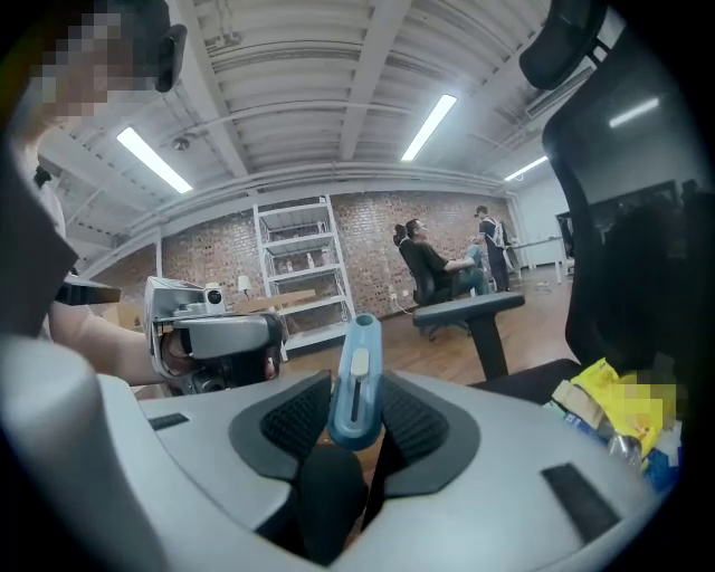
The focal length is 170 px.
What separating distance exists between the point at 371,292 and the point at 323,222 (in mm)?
1415

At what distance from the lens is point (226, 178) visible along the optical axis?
2179 millimetres

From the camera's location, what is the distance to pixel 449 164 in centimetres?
317.0

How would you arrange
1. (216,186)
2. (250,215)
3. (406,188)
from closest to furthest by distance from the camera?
(216,186), (250,215), (406,188)

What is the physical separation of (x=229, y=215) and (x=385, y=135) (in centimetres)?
299.4

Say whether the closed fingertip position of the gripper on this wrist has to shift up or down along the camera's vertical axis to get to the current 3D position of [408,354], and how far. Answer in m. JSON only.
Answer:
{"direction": "down", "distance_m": 0.590}

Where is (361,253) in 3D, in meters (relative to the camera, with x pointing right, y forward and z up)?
(0.209, 2.867, 0.557)

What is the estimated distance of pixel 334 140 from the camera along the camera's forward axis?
7.259ft

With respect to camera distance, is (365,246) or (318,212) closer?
(318,212)

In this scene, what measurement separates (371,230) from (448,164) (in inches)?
106.07

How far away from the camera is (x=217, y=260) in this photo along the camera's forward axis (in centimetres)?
238.0

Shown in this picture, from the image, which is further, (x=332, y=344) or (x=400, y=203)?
(x=400, y=203)

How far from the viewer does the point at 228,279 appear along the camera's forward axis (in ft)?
7.871

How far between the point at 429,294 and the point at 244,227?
289.6 centimetres

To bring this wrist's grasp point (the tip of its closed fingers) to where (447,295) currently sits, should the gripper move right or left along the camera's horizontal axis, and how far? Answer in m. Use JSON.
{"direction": "right", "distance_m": 0.947}

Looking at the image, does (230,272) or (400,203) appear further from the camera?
(400,203)

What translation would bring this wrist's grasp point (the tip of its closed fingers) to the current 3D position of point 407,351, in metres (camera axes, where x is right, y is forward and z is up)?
(0.571, 1.434, -0.588)

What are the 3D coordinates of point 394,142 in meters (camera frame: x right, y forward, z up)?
(0.825, 2.468, 2.579)

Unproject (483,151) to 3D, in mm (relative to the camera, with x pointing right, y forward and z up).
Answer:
(3036, 2640, 3043)

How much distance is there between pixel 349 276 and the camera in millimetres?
2791

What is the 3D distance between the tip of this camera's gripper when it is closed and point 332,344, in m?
2.289

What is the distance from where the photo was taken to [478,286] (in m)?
1.610

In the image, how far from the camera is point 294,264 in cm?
262.4

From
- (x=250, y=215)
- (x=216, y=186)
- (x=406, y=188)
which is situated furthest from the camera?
(x=406, y=188)

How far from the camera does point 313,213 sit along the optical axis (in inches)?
92.15

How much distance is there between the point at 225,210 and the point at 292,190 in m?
1.245

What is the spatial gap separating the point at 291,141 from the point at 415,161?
94.71 inches
